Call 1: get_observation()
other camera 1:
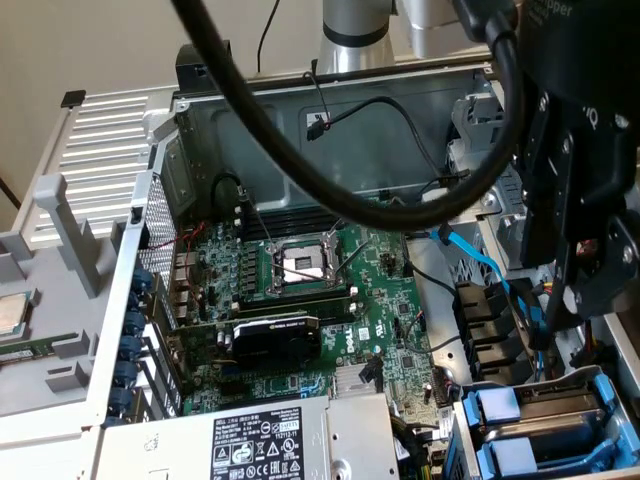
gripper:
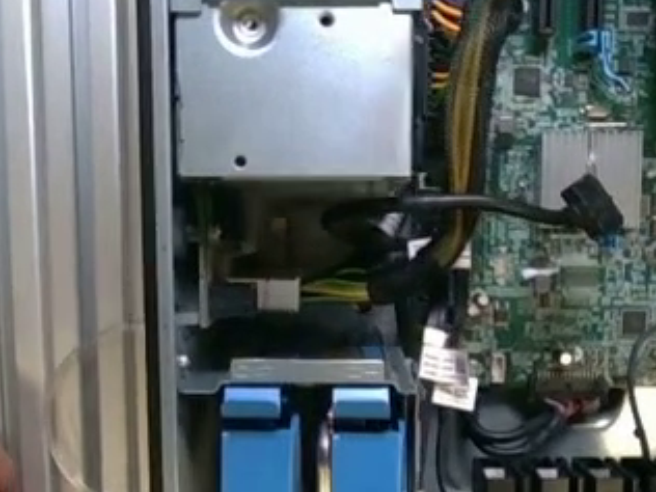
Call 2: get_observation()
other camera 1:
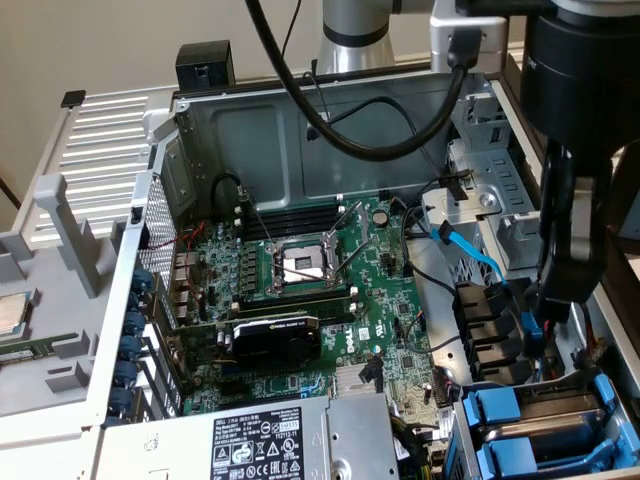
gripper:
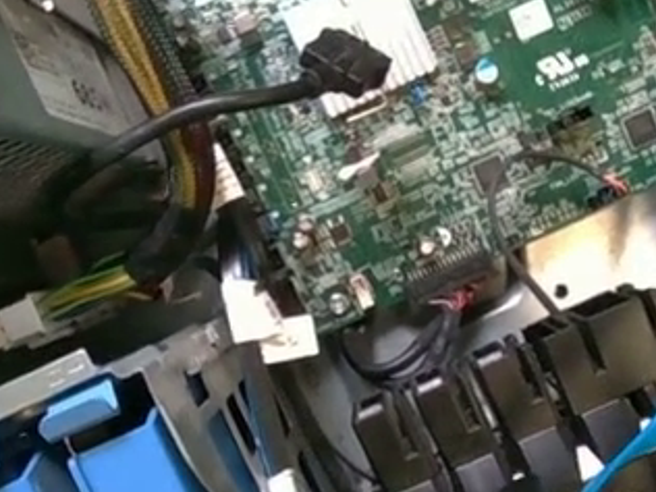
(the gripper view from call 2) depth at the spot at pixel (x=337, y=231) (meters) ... 0.32
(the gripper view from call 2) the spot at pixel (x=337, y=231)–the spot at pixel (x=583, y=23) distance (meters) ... 0.12
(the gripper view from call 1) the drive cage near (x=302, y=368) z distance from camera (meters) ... 0.23
